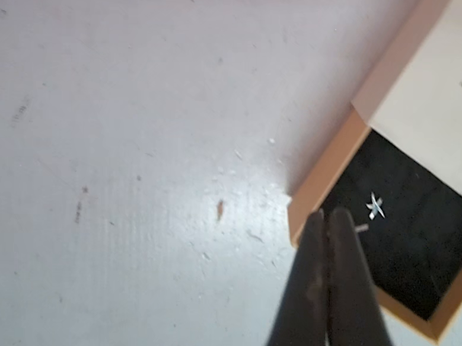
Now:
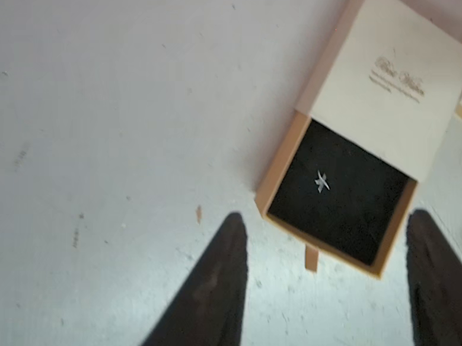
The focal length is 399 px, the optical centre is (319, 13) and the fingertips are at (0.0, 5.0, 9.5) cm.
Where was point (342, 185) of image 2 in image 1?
[402, 214]
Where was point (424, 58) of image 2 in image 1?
out of view
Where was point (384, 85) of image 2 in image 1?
out of view
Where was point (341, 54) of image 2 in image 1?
[426, 45]
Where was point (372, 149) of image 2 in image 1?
[450, 180]
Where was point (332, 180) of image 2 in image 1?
[390, 206]
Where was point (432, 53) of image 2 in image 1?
out of view
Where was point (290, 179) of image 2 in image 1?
[337, 194]
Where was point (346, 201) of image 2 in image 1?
[405, 235]
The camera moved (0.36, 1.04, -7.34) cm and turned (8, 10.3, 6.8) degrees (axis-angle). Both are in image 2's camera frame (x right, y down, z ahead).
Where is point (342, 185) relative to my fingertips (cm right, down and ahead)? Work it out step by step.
Match in image 1: (402, 214)
Lens distortion: small
With the camera's turn undone = (402, 214) rotated by (-8, -10.3, -6.8) degrees = (361, 275)
Parallax in y = 275 - 185 = 90 px
Pixels from centre = 275 - 13 = 262 px
Depth = (focal length × move down - pixels from centre × move ahead) / parallax = (399 × 1.04 - 262 × (-7.34)) / 90 = (414.96 - (-1923.08)) / 90 = 2338.04 / 90 = 26.0 cm
Right of the camera ≈ 1.5 cm
Down from the camera ≈ 10.5 cm
From the fingertips = (right, down, depth) - fingertips = (1.5, 10.5, 26.0) - (0.0, 5.0, 9.5) = (1.5, 5.5, 16.5) cm
Between the fingers? no
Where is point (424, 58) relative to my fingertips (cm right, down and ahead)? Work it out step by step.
Match in image 1: out of view, so can't triangulate
Depth ≈ 27.0 cm
Right of the camera ≈ 7.1 cm
Down from the camera ≈ 2.8 cm
From the fingertips = (right, down, depth) - fingertips = (7.1, 2.8, 27.0) - (0.0, 5.0, 9.5) = (7.1, -2.2, 17.5) cm
Between the fingers? no
